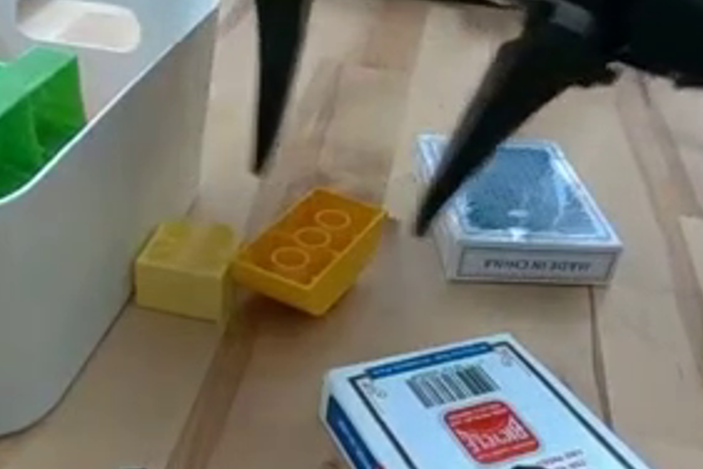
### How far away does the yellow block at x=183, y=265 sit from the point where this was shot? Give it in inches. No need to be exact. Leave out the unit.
11

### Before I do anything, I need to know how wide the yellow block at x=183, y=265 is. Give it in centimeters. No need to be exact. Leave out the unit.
3

